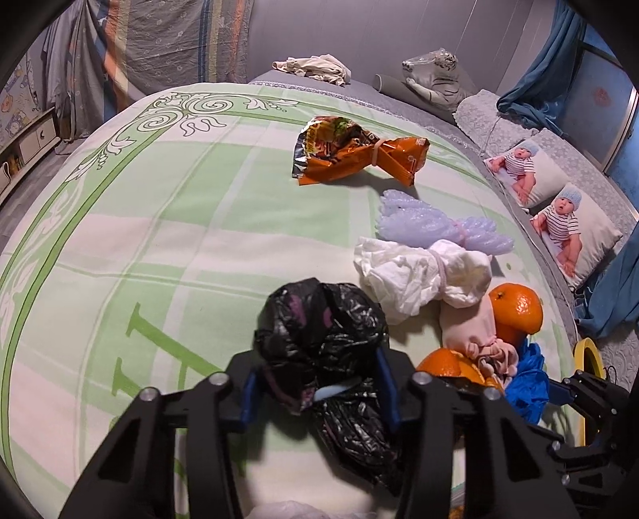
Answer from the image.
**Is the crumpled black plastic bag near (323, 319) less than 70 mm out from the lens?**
No.

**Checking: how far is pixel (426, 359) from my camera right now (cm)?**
11.6 cm.

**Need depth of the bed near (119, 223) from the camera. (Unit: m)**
0.140 m.

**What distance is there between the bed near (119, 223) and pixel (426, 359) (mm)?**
229 mm.

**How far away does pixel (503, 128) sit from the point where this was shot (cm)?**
108.3 cm.

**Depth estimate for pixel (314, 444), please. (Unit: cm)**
9.5 cm.

